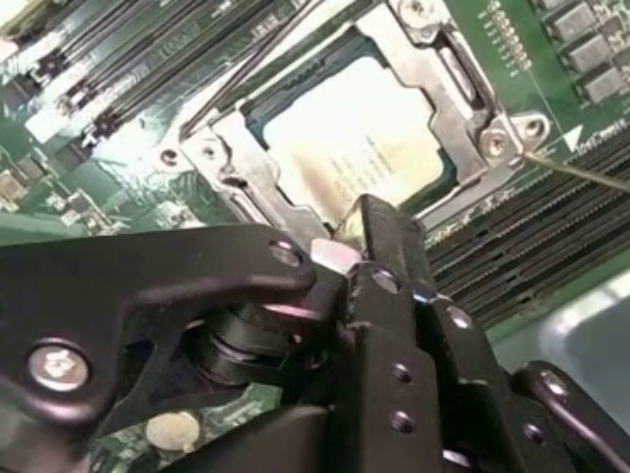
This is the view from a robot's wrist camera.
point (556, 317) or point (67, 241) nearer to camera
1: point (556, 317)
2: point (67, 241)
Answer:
2
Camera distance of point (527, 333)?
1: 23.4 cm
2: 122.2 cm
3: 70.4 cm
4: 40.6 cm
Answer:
1
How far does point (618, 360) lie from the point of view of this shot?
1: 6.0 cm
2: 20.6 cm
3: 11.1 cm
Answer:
2
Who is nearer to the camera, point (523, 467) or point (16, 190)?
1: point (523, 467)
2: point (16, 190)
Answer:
1
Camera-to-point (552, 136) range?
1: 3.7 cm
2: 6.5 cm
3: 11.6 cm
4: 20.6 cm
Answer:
4
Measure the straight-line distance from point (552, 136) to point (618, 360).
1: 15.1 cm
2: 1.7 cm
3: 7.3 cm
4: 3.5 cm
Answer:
3
